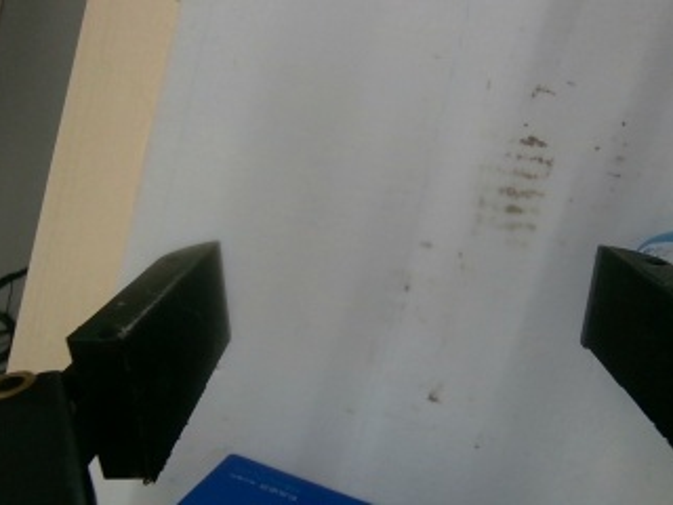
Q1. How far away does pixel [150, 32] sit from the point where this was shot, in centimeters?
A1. 36.5cm

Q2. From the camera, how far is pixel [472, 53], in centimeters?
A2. 29.5cm

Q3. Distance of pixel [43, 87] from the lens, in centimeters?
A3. 114.1cm

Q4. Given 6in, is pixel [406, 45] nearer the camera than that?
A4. No

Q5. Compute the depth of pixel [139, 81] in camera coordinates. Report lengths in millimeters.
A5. 368mm

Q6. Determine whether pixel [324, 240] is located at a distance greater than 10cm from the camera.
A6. Yes

